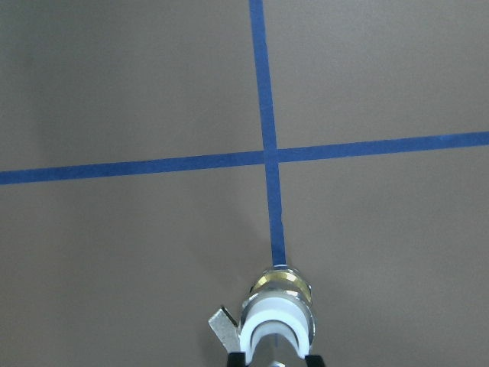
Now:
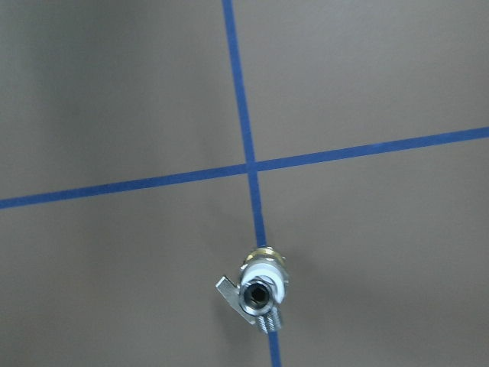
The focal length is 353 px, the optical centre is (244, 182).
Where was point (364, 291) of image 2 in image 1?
[413, 334]
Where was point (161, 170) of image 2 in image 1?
[144, 153]
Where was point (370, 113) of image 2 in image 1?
[439, 93]
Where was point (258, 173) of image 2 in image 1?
[280, 164]
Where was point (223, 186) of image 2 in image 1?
[230, 180]
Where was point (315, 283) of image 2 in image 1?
[347, 320]
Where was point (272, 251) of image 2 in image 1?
[294, 277]
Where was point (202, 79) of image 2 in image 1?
[210, 29]
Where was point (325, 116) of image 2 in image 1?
[377, 93]
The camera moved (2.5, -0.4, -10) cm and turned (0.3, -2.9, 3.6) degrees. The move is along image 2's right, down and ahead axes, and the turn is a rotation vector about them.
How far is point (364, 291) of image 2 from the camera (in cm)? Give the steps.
Match in image 1: (413, 334)
Lens distortion: small
Corrected for the turn = (413, 334) rotated by (-0.3, 2.9, -3.6) degrees = (446, 329)
Disparity in x = 446 - 364 = 82 px
Pixels from centre = 446 - 244 = 202 px
Depth = (focal length * move right - pixels from centre * move ahead) / disparity = (353 * 2.5 - 202 * (-10)) / 82 = (882.5 - (-2020)) / 82 = 2902.5 / 82 = 35.4 cm
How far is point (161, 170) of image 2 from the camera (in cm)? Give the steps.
Match in image 1: (144, 153)
Lens distortion: small
Corrected for the turn = (144, 153) rotated by (-0.3, 2.9, -3.6) degrees = (162, 161)
Disparity in y = 161 - 170 = -9 px, too small to triangulate
Estimated depth ≈ 36.7 cm
